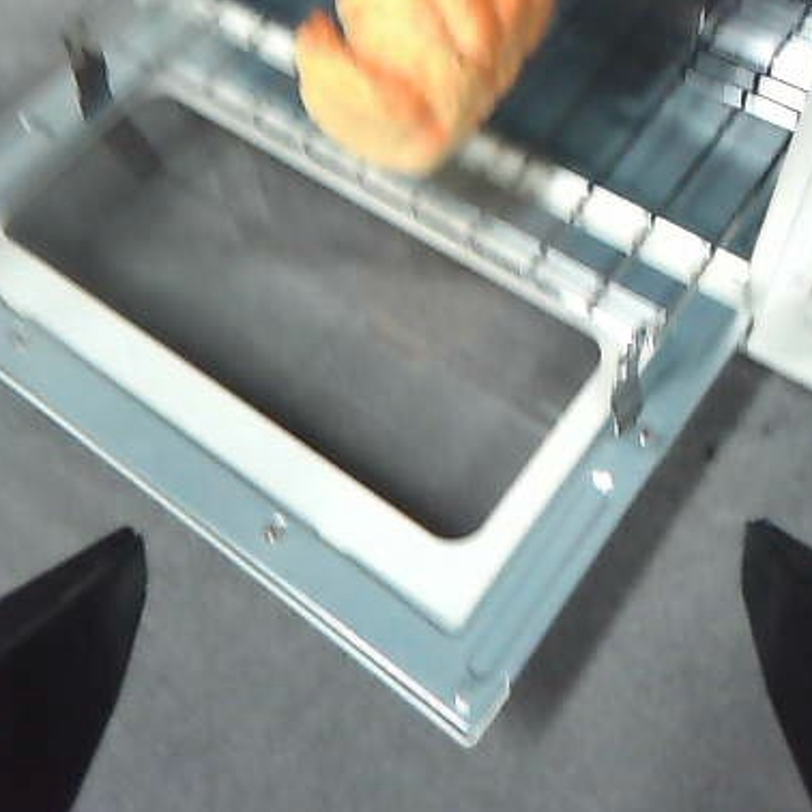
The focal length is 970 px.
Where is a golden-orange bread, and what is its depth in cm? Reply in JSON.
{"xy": [374, 112], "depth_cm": 30.0}
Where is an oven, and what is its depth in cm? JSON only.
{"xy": [800, 132], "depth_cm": 25.2}
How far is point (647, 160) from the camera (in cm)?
39.0
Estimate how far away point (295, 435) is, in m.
0.366
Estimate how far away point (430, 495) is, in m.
0.349
